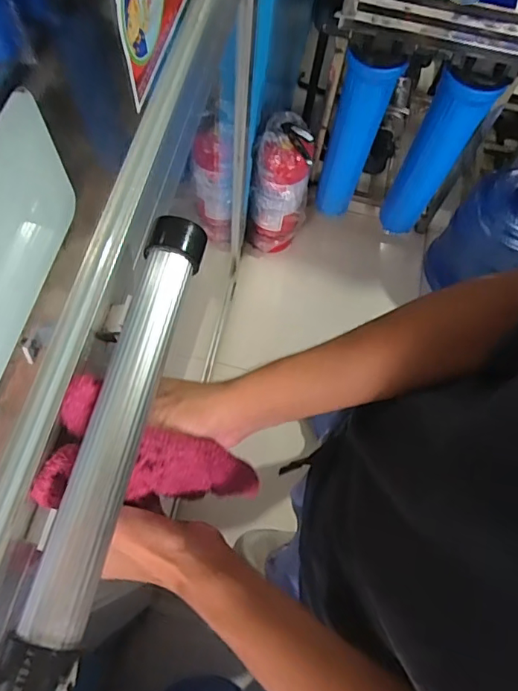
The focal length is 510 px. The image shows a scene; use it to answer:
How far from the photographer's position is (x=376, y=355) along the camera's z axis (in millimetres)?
384

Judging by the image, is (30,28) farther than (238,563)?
Yes

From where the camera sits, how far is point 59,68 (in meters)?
1.56

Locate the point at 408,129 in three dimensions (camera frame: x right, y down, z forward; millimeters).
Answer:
(464, -670, 1548)

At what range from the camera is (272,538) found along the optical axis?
3.986 ft

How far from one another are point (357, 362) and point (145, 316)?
0.519ft

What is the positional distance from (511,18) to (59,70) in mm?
1314

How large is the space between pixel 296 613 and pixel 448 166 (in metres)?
1.10

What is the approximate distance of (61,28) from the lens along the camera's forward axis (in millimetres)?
1485

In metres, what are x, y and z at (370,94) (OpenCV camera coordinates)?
(0.292, -0.659, 1.299)

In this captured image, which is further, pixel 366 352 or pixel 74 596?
pixel 366 352

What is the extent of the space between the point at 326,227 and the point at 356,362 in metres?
1.24

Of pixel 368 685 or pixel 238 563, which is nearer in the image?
pixel 368 685

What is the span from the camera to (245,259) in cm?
148.6

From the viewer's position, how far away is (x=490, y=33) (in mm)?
910

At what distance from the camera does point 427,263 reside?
1.50 m

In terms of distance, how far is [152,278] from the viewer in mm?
362

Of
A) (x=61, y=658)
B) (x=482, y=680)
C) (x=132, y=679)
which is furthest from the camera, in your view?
(x=132, y=679)

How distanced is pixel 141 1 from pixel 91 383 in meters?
0.26

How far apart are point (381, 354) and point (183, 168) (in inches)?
39.78

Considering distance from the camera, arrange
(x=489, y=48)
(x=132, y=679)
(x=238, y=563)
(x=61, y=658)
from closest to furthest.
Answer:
(x=61, y=658) → (x=238, y=563) → (x=489, y=48) → (x=132, y=679)

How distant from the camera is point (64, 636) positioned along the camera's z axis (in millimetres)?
280

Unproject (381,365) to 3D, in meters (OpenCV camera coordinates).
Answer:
(0.090, 0.014, 0.384)
